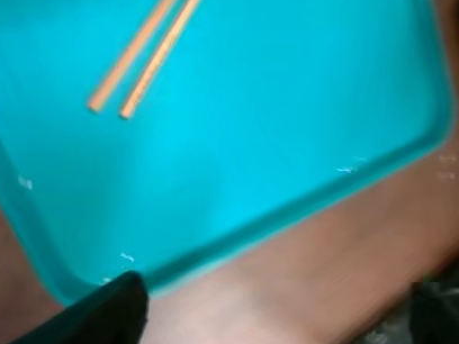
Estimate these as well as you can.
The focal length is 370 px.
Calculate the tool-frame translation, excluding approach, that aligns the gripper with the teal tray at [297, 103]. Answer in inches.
Right by 0.6 inches / down by 1.1 inches.

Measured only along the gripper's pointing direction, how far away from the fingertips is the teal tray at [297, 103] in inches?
10.0 inches.

